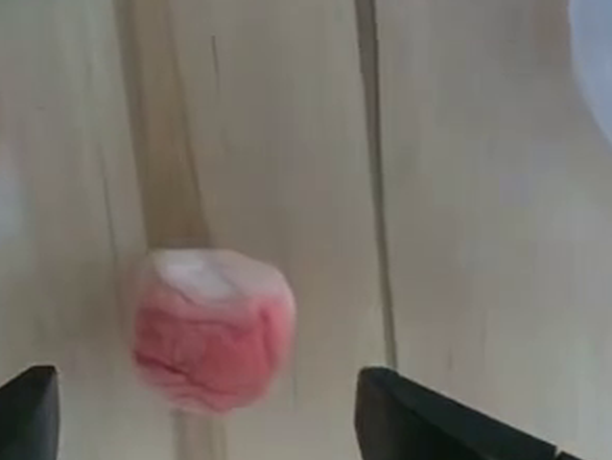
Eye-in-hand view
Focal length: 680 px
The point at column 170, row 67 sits 12.5cm from the camera.
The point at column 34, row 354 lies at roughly 12.1cm from the camera.
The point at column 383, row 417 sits 9.9cm from the camera.
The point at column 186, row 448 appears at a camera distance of 13.1cm.
